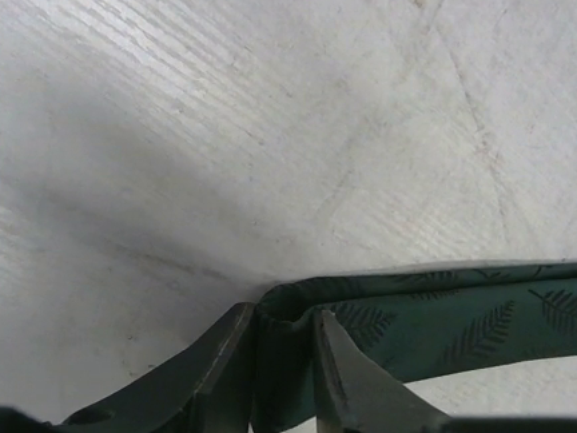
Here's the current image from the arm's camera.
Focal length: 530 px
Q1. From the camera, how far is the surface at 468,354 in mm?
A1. 184 mm

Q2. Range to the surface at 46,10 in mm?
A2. 121 mm

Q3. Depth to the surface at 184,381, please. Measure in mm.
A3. 88 mm

